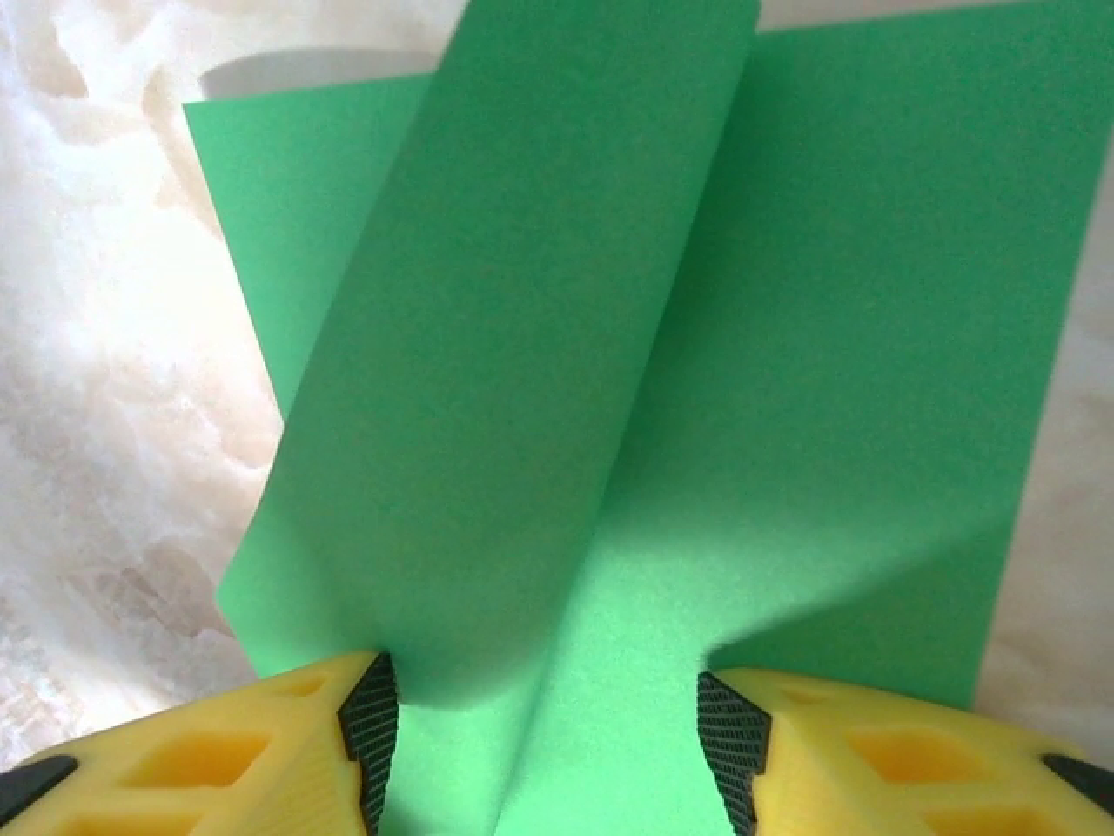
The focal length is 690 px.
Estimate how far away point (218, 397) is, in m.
0.12
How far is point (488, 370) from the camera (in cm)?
7.6
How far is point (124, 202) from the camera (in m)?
0.10
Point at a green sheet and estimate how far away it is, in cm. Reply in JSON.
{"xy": [554, 547], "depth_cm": 8.6}
